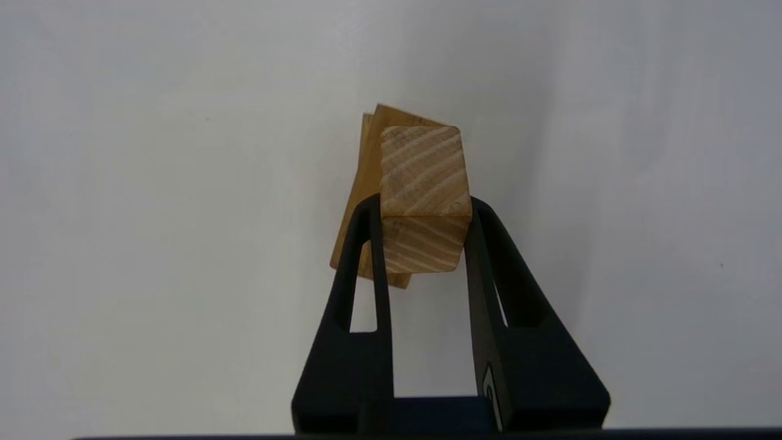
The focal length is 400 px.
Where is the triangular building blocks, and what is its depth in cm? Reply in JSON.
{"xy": [424, 199], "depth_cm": 11.0}
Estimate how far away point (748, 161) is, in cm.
16.8
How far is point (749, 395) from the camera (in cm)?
19.1
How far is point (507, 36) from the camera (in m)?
0.159
